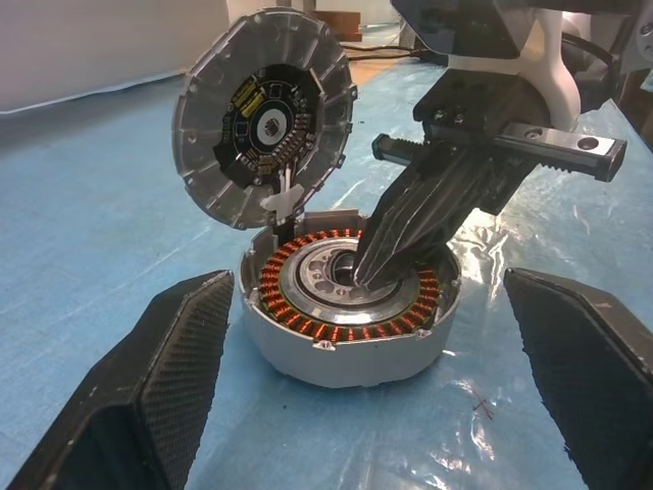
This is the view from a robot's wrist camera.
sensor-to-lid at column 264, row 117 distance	0.152 meters
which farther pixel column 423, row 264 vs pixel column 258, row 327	Pixel column 423, row 264
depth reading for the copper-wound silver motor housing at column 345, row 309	0.156 meters
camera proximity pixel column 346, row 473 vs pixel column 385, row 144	Pixel column 346, row 473
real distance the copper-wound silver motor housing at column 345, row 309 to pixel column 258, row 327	0.034 meters
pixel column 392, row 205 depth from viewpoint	0.160 meters
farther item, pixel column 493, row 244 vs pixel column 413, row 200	Pixel column 493, row 244
